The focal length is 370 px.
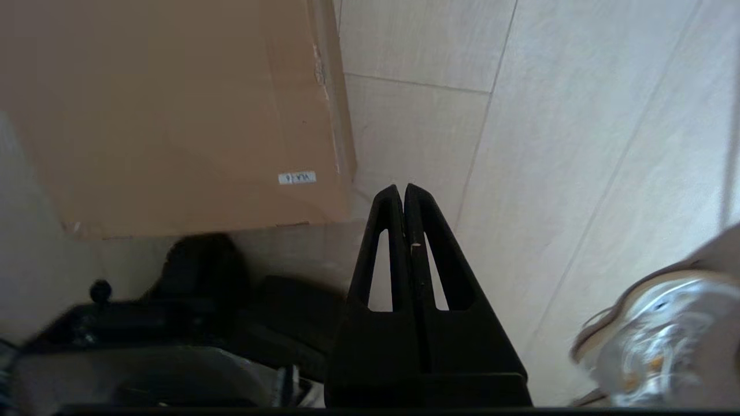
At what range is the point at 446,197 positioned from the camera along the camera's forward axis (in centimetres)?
59.3

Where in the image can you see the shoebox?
[167,109]
